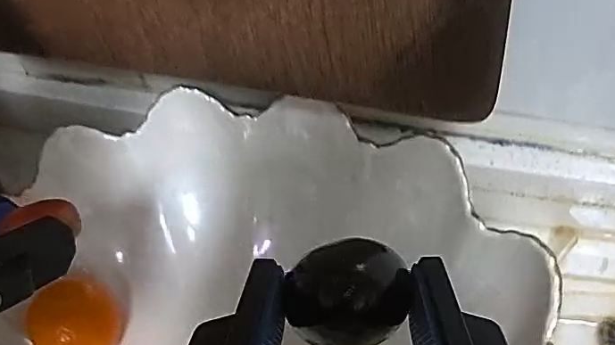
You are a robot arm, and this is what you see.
If the two were slid sideways, each keeping its distance from the camera, until they overlapped in the picture, which of the dark plum or the orange near (73, 320) would be on top? -> the dark plum
For which would a laser rangefinder at the camera measure a longer light flight time: the orange near (73, 320) or the dark plum? -> the orange
If you average the pixel positions of the orange near (73, 320) and the dark plum, is the result to the right or left of the dark plum? -> left
Which way, right or left in the camera's view, would the dark plum move if kicked on the side turned toward the orange near (73, 320)? -> right
